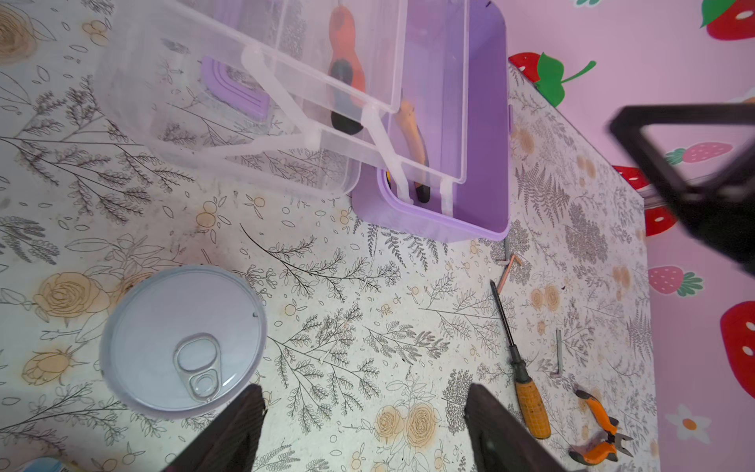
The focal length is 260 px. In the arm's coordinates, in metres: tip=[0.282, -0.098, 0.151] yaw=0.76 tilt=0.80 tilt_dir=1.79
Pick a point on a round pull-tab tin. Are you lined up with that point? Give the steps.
Round pull-tab tin: at (179, 343)
Where the gripper would land if it went straight down: (281, 345)
Error right in the picture ≈ -0.065 m
Error up in the picture ≈ 0.012 m
Picture right, in the arm's axes = (cos(yaw), sin(yaw)) = (cos(0.76), sin(0.76)) = (0.725, 0.689)
Picture up, in the arm's axes = (-sin(yaw), cos(yaw)) = (-0.689, 0.725)
Move = error right × picture right + error up × picture up = -0.065 × (0.725, 0.689) + 0.012 × (-0.689, 0.725) = (-0.055, -0.036) m
Goal = tip + move = (0.282, -0.098) + (-0.055, -0.036) = (0.227, -0.134) m
Length of the move = √((-0.055)² + (-0.036)²) = 0.066 m
Lined up (within 0.02 m)? 0.066 ≥ 0.02, so no
